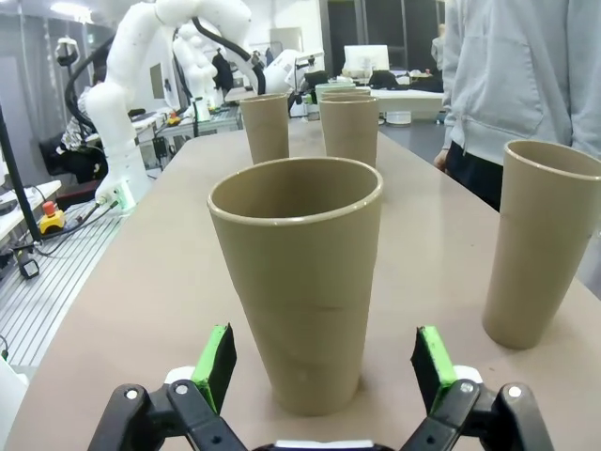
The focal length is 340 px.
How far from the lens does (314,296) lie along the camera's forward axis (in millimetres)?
157

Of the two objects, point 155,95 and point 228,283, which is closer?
point 228,283

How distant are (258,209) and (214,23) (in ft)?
2.883

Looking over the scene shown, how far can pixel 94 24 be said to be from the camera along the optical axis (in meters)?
4.214

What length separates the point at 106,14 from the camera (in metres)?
4.330

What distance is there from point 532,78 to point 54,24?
212.76 inches

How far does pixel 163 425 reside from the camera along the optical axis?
85mm

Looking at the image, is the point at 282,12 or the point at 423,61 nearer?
the point at 282,12

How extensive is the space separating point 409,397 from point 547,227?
15.5 centimetres

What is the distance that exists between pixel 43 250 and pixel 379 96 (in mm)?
1774

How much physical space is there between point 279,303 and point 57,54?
291.3cm

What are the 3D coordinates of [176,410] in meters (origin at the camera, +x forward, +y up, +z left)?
(0.081, -0.047, 0.034)

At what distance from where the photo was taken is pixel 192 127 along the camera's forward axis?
2.315m

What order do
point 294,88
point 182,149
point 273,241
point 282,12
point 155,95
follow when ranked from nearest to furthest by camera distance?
point 273,241 < point 294,88 < point 182,149 < point 155,95 < point 282,12

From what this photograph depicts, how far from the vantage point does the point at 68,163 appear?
2562 mm

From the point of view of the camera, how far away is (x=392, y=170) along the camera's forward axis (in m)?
0.651

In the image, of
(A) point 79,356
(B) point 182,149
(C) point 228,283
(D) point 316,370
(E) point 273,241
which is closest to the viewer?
(E) point 273,241

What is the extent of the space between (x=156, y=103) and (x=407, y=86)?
2459mm

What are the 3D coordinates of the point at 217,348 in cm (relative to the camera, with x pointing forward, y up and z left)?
(11.3, -3.9, 2.9)

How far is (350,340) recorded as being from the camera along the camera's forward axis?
186 millimetres

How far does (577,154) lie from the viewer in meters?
0.202

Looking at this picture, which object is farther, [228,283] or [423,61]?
[423,61]

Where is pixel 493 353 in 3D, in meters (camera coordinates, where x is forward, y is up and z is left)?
(0.244, -0.098, -0.163)
